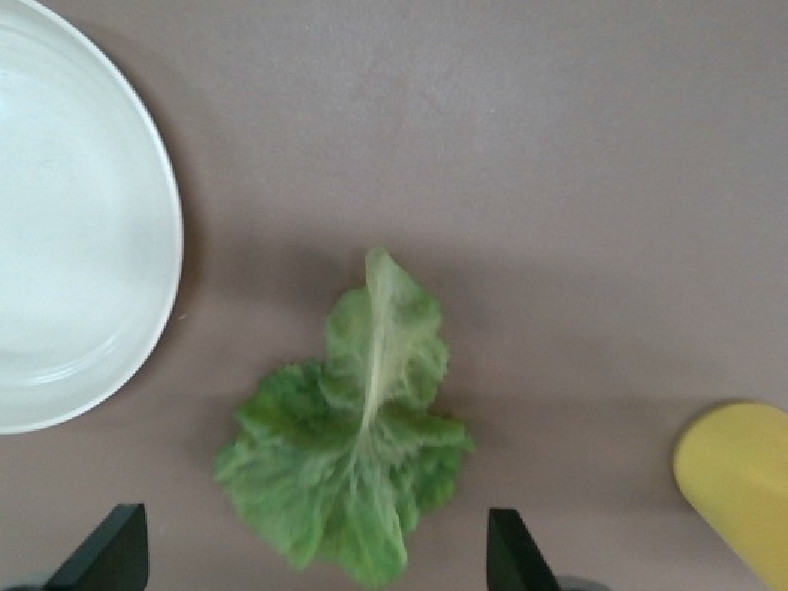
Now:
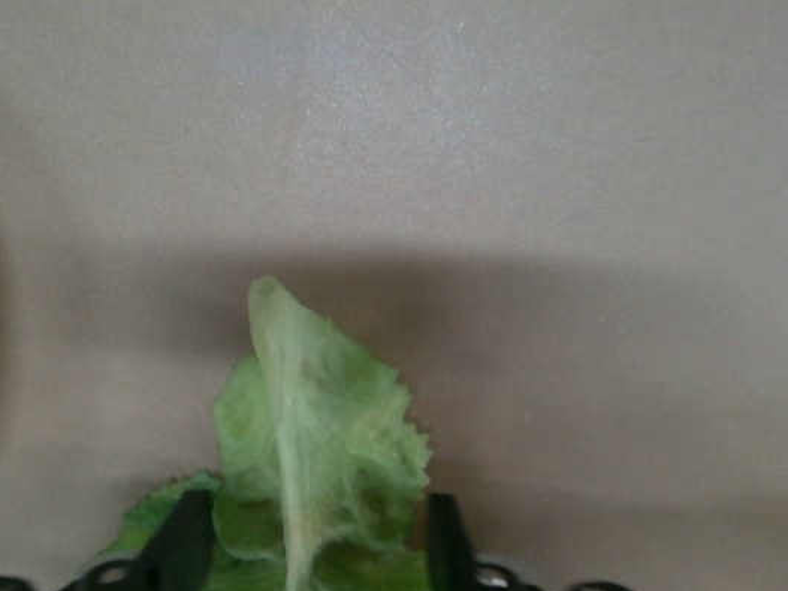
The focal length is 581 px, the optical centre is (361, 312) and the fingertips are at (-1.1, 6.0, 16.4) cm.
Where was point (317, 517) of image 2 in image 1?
[385, 384]
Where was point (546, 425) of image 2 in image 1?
[517, 347]
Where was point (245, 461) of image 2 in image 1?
[343, 351]
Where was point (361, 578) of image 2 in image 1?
[404, 423]
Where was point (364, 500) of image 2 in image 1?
[410, 378]
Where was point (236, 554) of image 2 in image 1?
[333, 404]
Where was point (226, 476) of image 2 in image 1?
[327, 360]
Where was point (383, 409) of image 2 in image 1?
[427, 326]
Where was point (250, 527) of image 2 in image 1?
[341, 389]
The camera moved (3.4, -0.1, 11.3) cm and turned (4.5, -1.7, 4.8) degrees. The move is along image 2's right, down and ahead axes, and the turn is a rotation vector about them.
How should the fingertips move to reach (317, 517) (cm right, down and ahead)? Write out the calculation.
Match in image 1: (385, 384)
Lens distortion: small
Corrected for the turn = (385, 384) rotated by (-4.5, 1.7, -4.8) degrees = (411, 428)
Parallax in x = 411 - 317 = 94 px
Pixels from centre = 411 - 361 = 50 px
Depth = (focal length * move right - pixels from centre * move ahead) / parallax = (581 * 3.4 - 50 * 11.3) / 94 = (1975.4 - 565) / 94 = 1410.4 / 94 = 15.0 cm
Right of the camera = (x - centre x) * depth / focal length = (317 - 361) * 15.0 / 581 = -1.1 cm
Down from the camera = (y - centre y) * depth / focal length = (517 - 312) * 15.0 / 581 = 5.3 cm
Offset = (right, down, depth) - fingertips = (-1.1, 5.3, 15.0) - (-1.1, 6.0, 16.4) = (0.0, -0.7, -1.4) cm
Would closing now pinch that exact spot? yes
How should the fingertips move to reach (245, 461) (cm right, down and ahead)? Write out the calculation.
Match in image 1: (343, 351)
Lens distortion: small
Corrected for the turn = (343, 351) rotated by (-4.5, 1.7, -4.8) degrees = (365, 398)
Parallax in x = 365 - 245 = 120 px
Pixels from centre = 365 - 361 = 4 px
Depth = (focal length * move right - pixels from centre * move ahead) / parallax = (581 * 3.4 - 4 * 11.3) / 120 = (1975.4 - 45.2) / 120 = 1930.2 / 120 = 16.1 cm
Right of the camera = (x - centre x) * depth / focal length = (245 - 361) * 16.1 / 581 = -3.2 cm
Down from the camera = (y - centre y) * depth / focal length = (461 - 312) * 16.1 / 581 = 4.1 cm
Offset = (right, down, depth) - fingertips = (-3.2, 4.1, 16.1) - (-1.1, 6.0, 16.4) = (-2.1, -1.9, -0.3) cm
Would closing now pinch that exact spot? no
